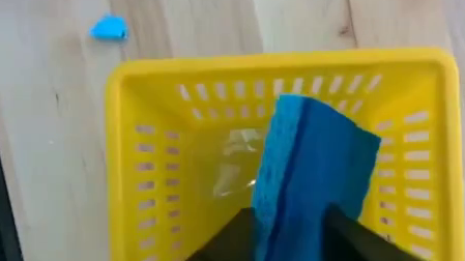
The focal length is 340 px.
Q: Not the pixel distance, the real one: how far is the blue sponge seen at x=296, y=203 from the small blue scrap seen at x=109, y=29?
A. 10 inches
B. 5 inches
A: B
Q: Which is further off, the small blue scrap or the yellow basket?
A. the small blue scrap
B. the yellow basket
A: A
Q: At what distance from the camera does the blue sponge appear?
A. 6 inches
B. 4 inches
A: B
